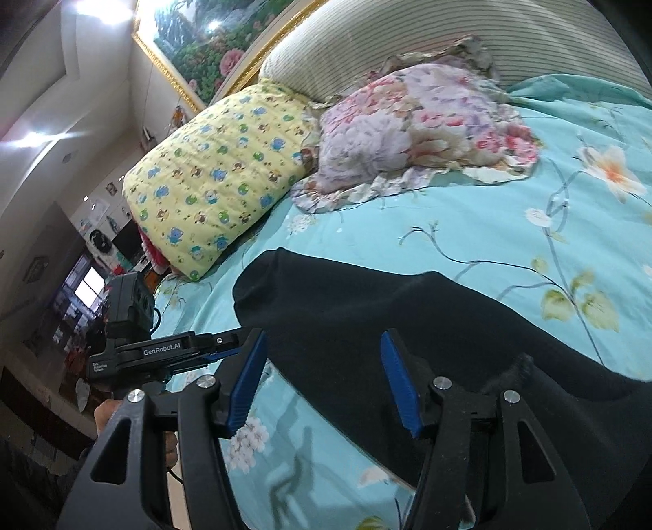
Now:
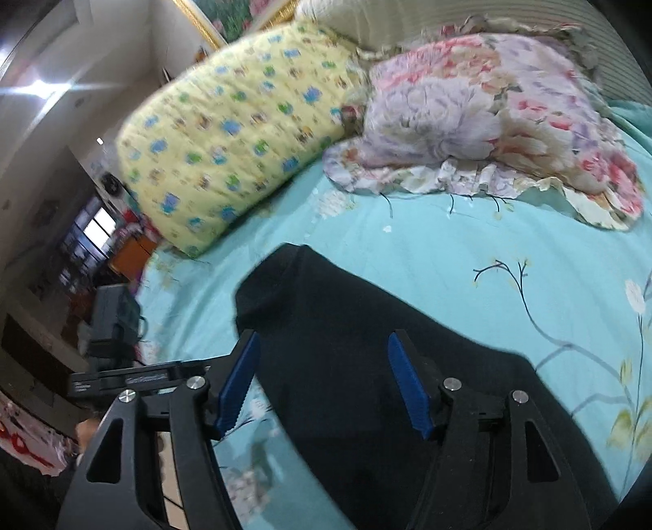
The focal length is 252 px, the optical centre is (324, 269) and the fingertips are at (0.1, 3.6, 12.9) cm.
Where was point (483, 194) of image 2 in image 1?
[404, 190]
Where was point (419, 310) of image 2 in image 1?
[360, 268]
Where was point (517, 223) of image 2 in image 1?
[429, 201]
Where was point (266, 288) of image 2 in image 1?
[255, 279]
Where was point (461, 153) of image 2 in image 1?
[387, 166]
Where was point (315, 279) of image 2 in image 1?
[291, 266]
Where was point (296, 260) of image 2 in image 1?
[275, 258]
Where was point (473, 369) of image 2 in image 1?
[400, 289]
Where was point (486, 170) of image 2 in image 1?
[406, 173]
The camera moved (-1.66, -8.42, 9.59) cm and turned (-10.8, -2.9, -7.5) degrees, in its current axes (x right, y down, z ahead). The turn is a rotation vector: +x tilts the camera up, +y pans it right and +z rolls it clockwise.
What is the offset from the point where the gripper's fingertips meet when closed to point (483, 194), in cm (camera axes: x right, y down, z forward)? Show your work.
In image 1: (404, 190)
Lens distortion: too large to triangulate
Depth by eye ~ 23.1 cm
Right of the camera ~ 17.8 cm
Down from the camera ~ -8.3 cm
Offset = (right, down, depth) - fingertips = (17.8, -8.3, 23.1) - (0.1, 3.6, 12.9) = (17.7, -11.9, 10.2) cm
Would the fingertips close on that exact spot? no
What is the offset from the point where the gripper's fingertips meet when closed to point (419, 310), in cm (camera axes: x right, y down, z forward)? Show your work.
In image 1: (360, 268)
Lens distortion: small
Corrected for the turn = (360, 268) rotated by (10.8, 2.9, 7.5) degrees = (377, 226)
Disparity in y = 226 - 310 = -84 px
Pixels from centre = 226 - 269 = -43 px
Depth = (focal length * move down - pixels from centre * move ahead) / disparity = (252 * (-8.42) - (-43) * 9.59) / (-84) = (-2121.84 - (-412.37)) / (-84) = -1709.47 / (-84) = 20.4 cm
Right of the camera ~ 8.2 cm
Down from the camera ~ 3.6 cm
Offset = (right, down, depth) - fingertips = (8.2, 3.6, 20.4) - (0.1, 3.6, 12.9) = (8.1, 0.0, 7.5) cm
Would the fingertips close on that exact spot? no
